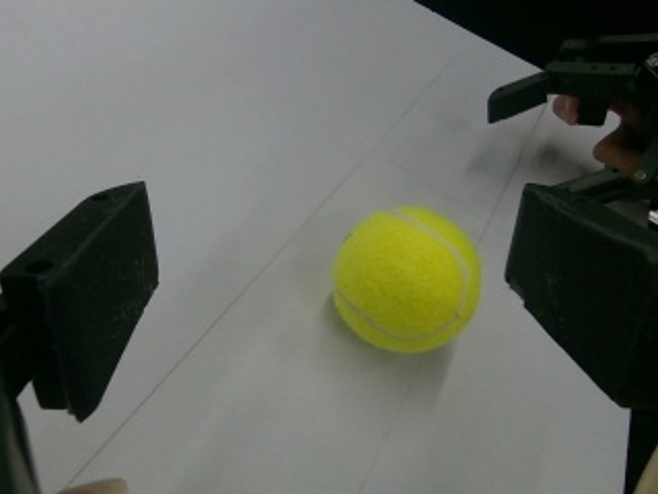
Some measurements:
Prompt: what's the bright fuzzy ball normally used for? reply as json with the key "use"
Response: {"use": "playing tennis"}

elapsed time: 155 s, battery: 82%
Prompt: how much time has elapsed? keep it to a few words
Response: 155 seconds

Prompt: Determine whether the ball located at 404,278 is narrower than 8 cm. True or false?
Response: True.

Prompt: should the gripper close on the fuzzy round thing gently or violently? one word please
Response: gently

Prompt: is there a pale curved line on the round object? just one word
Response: yes

